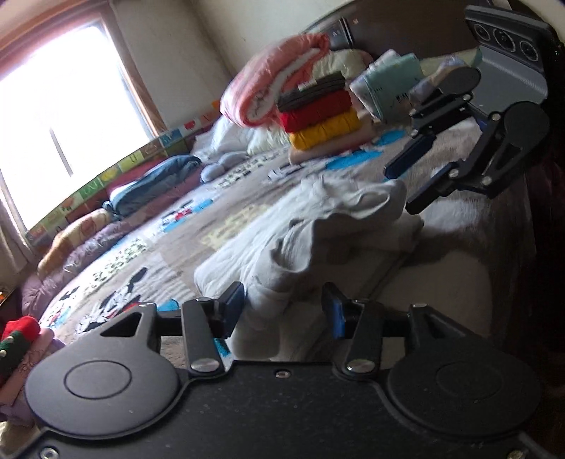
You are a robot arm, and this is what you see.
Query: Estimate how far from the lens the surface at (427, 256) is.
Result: approx. 0.201 m
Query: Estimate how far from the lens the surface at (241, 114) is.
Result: approx. 1.033 m
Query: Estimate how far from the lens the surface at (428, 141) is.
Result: approx. 0.194 m
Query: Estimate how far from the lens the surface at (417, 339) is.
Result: approx. 0.067 m
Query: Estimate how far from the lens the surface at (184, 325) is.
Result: approx. 0.080 m
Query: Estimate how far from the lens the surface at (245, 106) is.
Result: approx. 1.025 m
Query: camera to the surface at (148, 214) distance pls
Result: approx. 1.181 m
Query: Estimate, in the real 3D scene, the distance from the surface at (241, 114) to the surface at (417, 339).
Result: approx. 1.116 m
